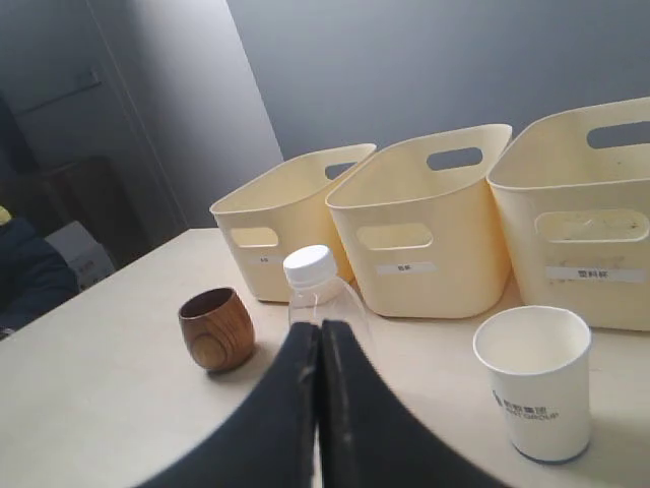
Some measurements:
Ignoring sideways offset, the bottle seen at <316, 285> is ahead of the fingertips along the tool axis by 0.24 m.
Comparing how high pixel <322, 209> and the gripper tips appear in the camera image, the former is higher.
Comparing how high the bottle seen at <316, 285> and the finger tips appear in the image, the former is higher.
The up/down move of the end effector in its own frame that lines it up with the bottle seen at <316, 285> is 0.11 m down.
